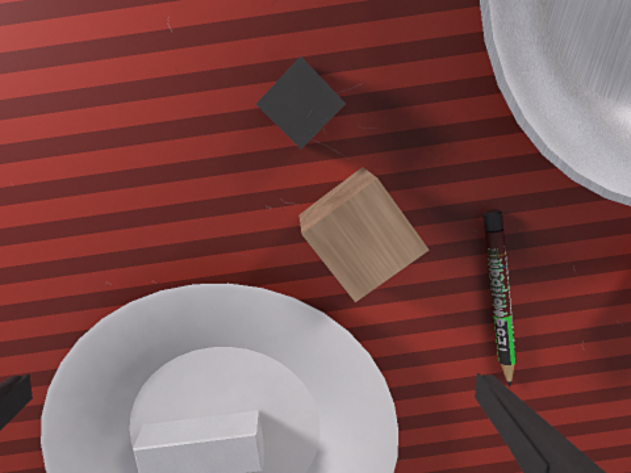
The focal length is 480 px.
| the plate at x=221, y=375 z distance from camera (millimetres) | 224 |
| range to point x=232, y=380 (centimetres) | 22.5 |
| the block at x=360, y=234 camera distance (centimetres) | 17.9 |
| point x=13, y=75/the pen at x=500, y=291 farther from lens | pen at x=500, y=291 |
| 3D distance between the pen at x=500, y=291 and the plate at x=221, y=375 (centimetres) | 13.3 |
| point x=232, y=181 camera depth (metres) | 0.205 |
